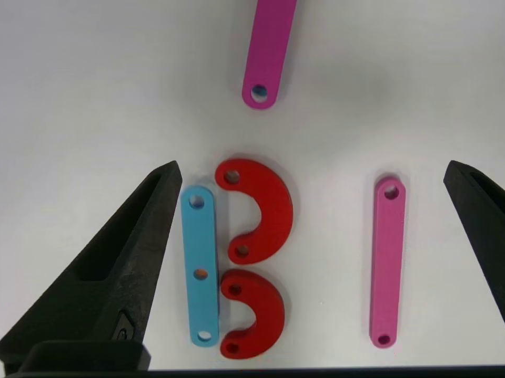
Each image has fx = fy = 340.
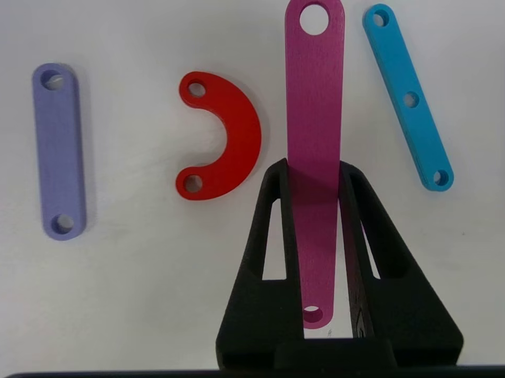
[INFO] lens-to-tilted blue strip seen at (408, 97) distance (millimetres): 206
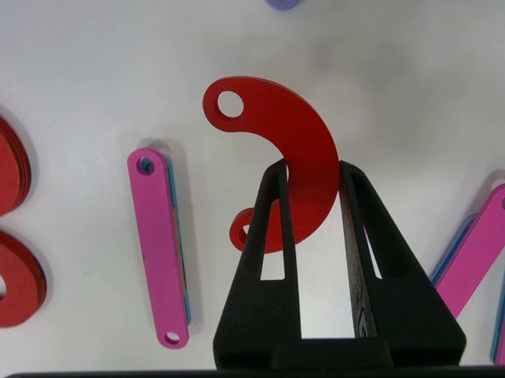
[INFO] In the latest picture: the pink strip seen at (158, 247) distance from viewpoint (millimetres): 191
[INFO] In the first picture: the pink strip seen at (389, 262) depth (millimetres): 223
